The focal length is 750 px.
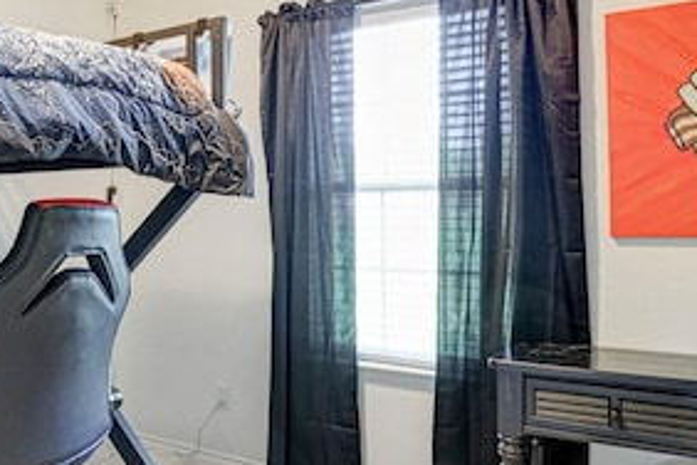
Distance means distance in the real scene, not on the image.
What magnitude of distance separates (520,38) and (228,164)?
125cm

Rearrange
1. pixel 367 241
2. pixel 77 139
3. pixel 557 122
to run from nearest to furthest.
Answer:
pixel 77 139, pixel 557 122, pixel 367 241

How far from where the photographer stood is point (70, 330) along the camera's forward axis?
1962mm

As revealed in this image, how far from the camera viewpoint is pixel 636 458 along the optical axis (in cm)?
289

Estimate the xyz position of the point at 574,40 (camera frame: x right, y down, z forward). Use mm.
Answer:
(788, -697, 2926)

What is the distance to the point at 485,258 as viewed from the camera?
3.03 meters

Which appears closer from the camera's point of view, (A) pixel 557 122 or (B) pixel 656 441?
(B) pixel 656 441

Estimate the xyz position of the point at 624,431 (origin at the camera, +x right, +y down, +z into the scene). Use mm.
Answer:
(813, 608, 2512)

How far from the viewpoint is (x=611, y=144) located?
294 centimetres

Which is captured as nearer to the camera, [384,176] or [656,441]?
[656,441]

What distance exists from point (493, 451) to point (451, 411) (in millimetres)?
215

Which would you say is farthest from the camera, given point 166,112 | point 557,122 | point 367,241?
point 367,241

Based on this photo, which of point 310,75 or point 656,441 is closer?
point 656,441

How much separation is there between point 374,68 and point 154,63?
4.53 ft

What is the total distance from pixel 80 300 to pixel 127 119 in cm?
54

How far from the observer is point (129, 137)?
2074 millimetres

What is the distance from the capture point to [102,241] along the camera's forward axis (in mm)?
2029

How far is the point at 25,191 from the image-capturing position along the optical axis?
143 inches

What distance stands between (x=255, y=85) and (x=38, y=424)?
2142 mm

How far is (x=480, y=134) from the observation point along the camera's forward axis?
3057mm

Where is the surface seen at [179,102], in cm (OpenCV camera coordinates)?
(-54, -41, 229)

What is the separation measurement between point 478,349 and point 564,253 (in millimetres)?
487

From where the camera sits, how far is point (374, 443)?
133 inches
